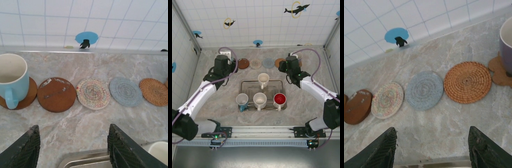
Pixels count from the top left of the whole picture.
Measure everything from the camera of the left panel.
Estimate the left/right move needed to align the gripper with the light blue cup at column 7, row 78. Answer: It comes to 6.4 inches left.
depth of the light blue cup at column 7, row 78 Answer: The depth is 13.5 inches.
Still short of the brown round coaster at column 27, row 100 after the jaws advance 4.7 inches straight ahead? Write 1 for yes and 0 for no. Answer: 1
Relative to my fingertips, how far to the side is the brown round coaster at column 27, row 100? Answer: Something like 4.7 inches left.
